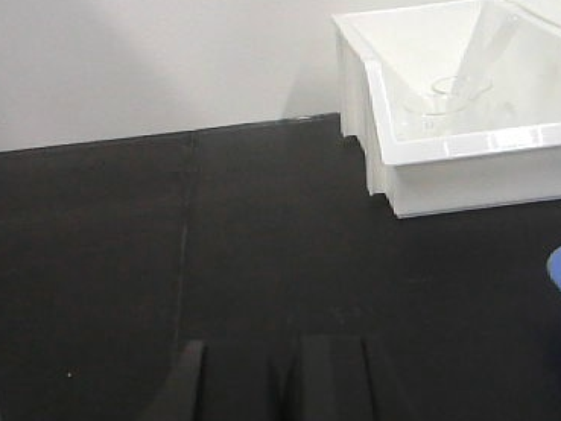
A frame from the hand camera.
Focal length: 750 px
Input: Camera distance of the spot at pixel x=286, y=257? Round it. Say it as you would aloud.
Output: fifty-one centimetres
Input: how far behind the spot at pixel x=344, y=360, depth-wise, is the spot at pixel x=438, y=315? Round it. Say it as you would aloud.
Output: thirty-three centimetres
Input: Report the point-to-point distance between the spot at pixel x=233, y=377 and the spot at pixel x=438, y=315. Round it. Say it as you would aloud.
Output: thirty-five centimetres
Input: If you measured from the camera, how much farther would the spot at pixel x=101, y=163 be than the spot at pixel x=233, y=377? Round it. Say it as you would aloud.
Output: fifty-eight centimetres
